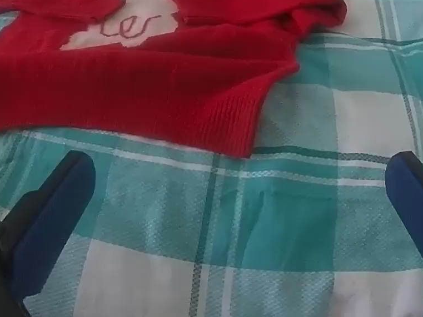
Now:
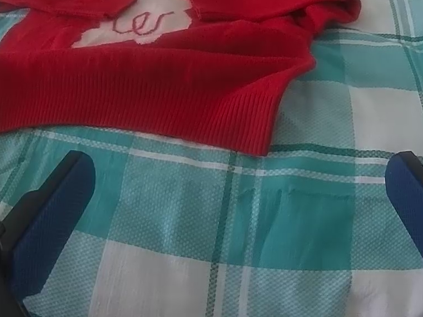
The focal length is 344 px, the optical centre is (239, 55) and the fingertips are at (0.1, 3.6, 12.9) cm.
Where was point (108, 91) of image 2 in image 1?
[93, 93]
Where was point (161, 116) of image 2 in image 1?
[145, 118]
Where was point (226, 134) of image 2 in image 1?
[210, 136]
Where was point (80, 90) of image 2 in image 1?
[66, 91]
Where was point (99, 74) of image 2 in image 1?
[85, 76]
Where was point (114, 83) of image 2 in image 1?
[99, 85]
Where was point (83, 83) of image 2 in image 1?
[69, 85]
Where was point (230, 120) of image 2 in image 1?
[214, 122]
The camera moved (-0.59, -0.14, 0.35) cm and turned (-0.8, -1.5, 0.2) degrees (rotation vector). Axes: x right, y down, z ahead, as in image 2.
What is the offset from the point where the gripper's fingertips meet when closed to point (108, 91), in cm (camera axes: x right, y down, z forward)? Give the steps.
Match in image 1: (93, 93)
Lens distortion: too large to triangulate
Estimated depth ≈ 27.7 cm
Right of the camera ≈ -11.2 cm
Down from the camera ≈ 3.1 cm
From the fingertips = (right, down, depth) − fingertips = (-11.2, 3.1, 27.7) − (0.1, 3.6, 12.9) = (-11.3, -0.5, 14.8) cm
Would closing now pinch that exact spot? no
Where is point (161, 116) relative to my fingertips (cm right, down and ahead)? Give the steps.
Match in image 1: (145, 118)
Lens distortion: small
Corrected for the turn = (145, 118) rotated by (0.8, 1.5, -0.2) degrees = (155, 113)
Disparity in x = 155 − 161 = -6 px, too small to triangulate
Estimated depth ≈ 27.1 cm
Right of the camera ≈ -6.3 cm
Down from the camera ≈ 5.0 cm
From the fingertips = (right, down, depth) − fingertips = (-6.3, 5.0, 27.1) − (0.1, 3.6, 12.9) = (-6.4, 1.4, 14.2) cm
Would closing now pinch that exact spot? no
